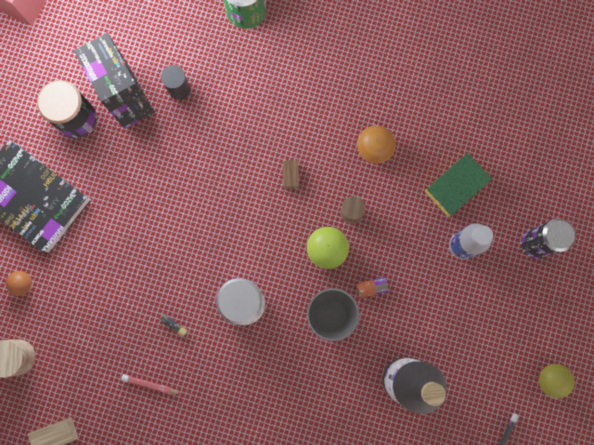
### How far does the battery located at [372, 287] lie from the point of view of this shot?
a: 11.13 m
b: 1.33 m
c: 2.70 m
d: 5.48 m
b

### Could you work out the distance between the block located at [55, 434] and the sponge located at [458, 184]?
a: 0.81 m
b: 1.34 m
a

### Could you figure out which of the surface at [417, 396] and the sponge located at [458, 184] is farther away?
a: the surface at [417, 396]
b: the sponge located at [458, 184]
b

### From the camera, how far is the surface at [347, 328]?
a: 0.72 m
b: 1.29 m
c: 2.31 m
d: 0.41 m
b

### What's the camera's distance to the pencil located at [148, 385]?
a: 2.06 m
b: 1.32 m
b

